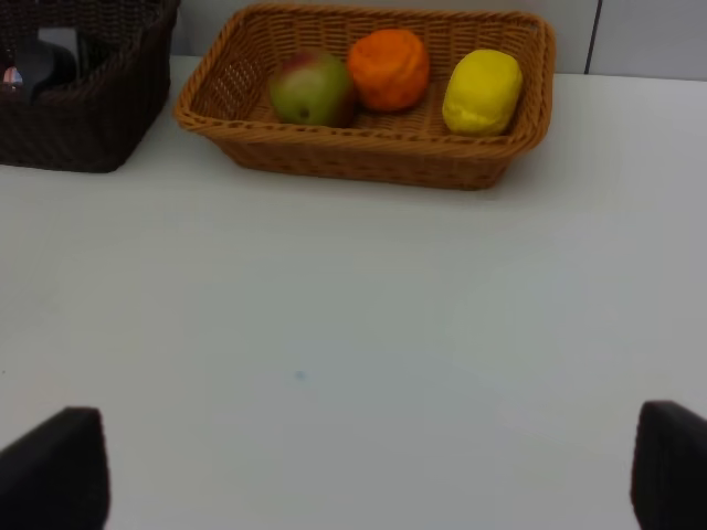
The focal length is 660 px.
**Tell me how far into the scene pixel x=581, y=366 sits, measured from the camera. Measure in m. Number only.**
0.428

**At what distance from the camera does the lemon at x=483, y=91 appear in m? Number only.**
0.526

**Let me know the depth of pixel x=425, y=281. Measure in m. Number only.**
0.489

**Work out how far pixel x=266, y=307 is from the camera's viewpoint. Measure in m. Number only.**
0.485

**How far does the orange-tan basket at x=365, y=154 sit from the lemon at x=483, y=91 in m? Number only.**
0.106

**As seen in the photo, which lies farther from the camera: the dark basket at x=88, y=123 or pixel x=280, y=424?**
dark basket at x=88, y=123

